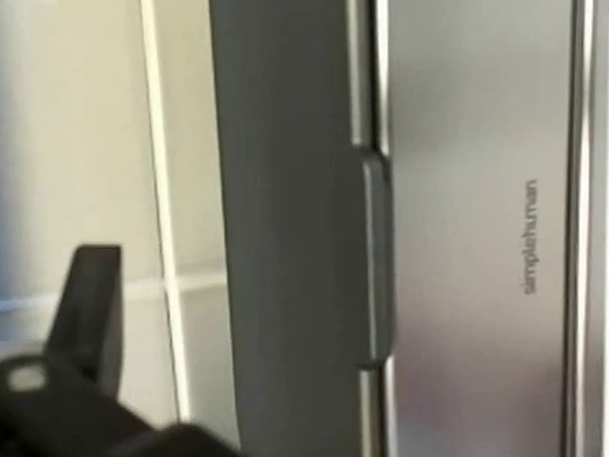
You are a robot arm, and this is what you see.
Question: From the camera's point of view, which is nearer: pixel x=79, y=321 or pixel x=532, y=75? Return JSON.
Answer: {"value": "pixel x=79, y=321"}

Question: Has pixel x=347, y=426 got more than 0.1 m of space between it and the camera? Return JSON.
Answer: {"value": true}

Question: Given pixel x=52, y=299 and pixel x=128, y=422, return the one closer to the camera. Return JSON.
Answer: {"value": "pixel x=128, y=422"}

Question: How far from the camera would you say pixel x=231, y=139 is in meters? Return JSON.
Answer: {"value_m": 0.303}

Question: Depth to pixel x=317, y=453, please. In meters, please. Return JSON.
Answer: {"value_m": 0.263}

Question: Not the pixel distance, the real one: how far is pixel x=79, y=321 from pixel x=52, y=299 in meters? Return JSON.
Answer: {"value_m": 0.352}

